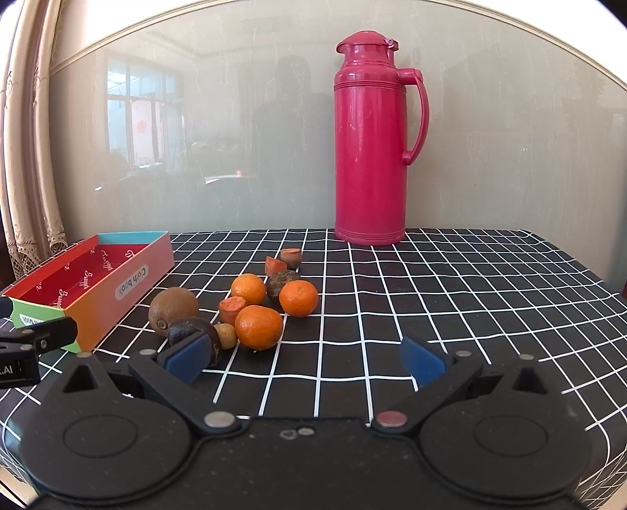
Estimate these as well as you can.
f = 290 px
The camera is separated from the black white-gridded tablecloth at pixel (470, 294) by 321 millimeters.
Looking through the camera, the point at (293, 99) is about 512 millimeters away.
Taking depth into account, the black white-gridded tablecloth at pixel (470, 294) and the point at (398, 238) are 197 millimeters apart.
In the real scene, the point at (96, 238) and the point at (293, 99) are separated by 454 millimeters, point to point.
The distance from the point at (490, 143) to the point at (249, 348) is 619 millimeters.
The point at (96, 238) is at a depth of 414 millimeters.
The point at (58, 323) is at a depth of 130 millimeters.
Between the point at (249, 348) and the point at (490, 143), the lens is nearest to the point at (249, 348).
